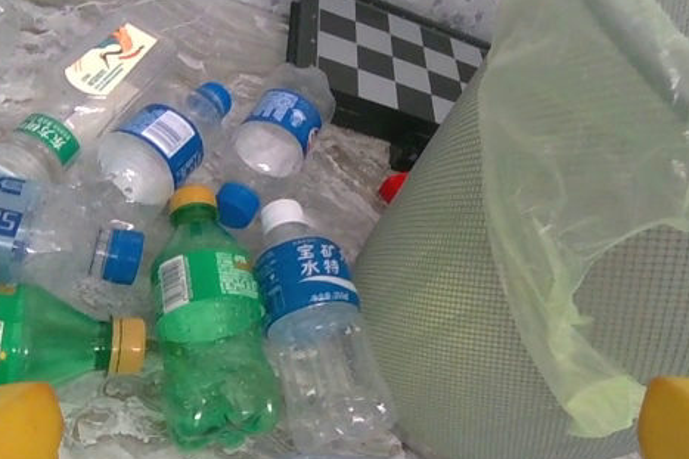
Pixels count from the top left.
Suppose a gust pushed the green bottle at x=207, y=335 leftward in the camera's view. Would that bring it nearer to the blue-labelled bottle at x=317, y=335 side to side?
no
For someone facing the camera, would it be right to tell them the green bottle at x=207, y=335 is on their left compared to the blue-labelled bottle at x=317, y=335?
no
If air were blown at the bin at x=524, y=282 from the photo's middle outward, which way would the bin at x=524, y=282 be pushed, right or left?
right
